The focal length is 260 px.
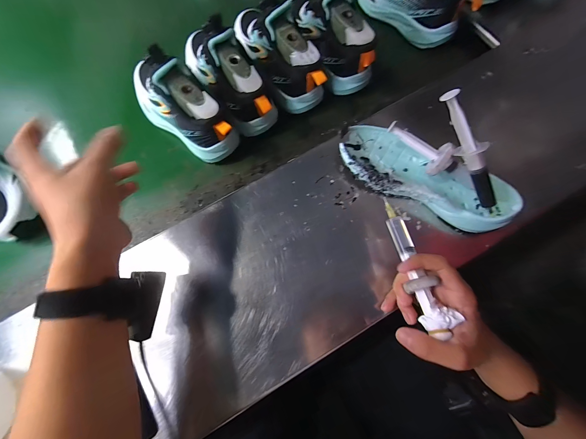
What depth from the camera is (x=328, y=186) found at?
354 mm

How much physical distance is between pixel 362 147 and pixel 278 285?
212 millimetres

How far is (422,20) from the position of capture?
0.417 meters

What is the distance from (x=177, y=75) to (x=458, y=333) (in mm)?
424

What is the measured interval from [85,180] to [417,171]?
35.6cm

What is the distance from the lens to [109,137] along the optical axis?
0.745 ft

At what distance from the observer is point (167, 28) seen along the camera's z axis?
0.725 m

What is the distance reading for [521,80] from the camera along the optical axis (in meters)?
0.647

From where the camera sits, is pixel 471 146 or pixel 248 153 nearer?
pixel 471 146

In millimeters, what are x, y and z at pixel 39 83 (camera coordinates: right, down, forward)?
(-627, -335, 634)

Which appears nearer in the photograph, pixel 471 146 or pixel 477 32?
pixel 471 146

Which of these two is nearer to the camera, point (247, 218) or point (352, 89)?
point (247, 218)

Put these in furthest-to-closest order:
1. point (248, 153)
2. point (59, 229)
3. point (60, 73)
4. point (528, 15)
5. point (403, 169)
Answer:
point (60, 73) > point (528, 15) > point (248, 153) > point (403, 169) > point (59, 229)

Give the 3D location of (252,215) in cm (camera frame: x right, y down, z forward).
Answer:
(-5.4, -0.5, 34.3)

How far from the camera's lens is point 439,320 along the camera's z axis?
23.6 centimetres

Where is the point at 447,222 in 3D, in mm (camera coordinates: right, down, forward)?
(199, 3, 329)

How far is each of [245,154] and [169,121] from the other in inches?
4.65

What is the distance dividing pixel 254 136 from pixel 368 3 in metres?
0.334

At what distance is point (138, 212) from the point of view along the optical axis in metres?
0.377

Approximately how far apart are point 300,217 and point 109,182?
208 mm

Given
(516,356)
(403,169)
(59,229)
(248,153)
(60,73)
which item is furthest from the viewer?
(60,73)

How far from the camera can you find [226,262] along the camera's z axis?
32.8 cm

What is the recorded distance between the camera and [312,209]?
0.344 meters
